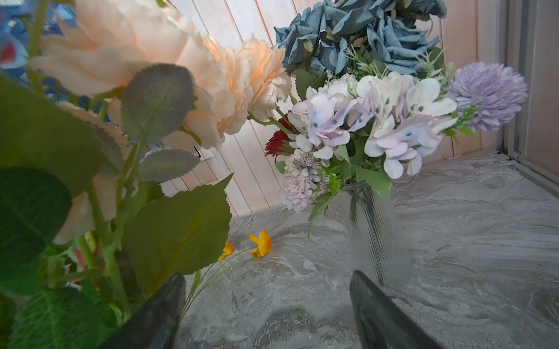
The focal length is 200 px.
Question: Does the spot at x=424, y=149 or the spot at x=361, y=242 sit farther from the camera?
Answer: spot at x=361, y=242

Question: When you look at this picture and think about how far things are from the camera, which would you say is nearer, the spot at x=320, y=47 or the spot at x=495, y=206?
Answer: spot at x=320, y=47

Question: Please tell me whether the spot at x=211, y=334 or the spot at x=73, y=53 is farther from the camera.
Answer: spot at x=211, y=334

Question: Tell me the distance from the viewpoint to the spot at x=154, y=336. Use cm.
Answer: 6.9

Question: If I drew a straight line from the spot at x=495, y=206 to the spot at x=211, y=334, how long would it be (cm)?
Answer: 58.1

